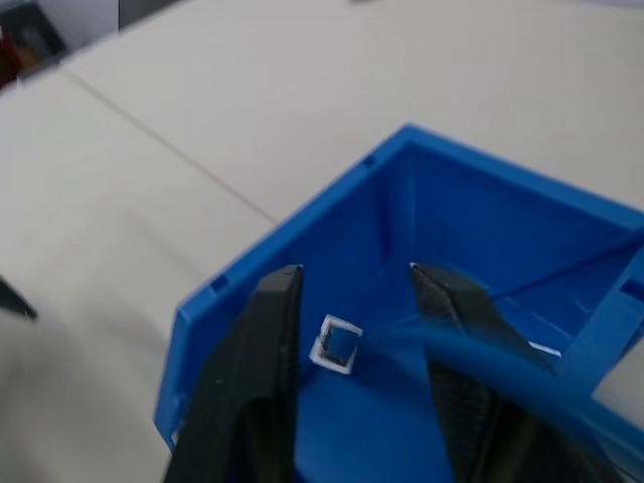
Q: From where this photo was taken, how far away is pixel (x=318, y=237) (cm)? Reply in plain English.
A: Measured from the camera, pixel (x=318, y=237) is 18.9 cm away.
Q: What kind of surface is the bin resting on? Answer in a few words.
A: A pale, smooth tabletop
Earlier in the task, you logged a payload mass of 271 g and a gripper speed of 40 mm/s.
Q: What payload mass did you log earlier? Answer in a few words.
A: 271 g
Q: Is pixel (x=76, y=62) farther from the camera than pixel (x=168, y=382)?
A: Yes.
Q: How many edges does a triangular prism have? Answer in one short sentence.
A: A triangular prism has nine edges.
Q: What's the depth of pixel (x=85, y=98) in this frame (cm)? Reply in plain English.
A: From where the picture was taken, pixel (x=85, y=98) is about 52.6 cm away.
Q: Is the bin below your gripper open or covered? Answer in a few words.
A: Open at the top
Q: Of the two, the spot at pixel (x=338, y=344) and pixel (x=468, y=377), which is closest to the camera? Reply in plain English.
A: Weighing the spot at pixel (x=338, y=344) against pixel (x=468, y=377) for camera distance, the nearer is pixel (x=468, y=377).
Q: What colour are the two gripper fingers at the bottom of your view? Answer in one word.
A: Black
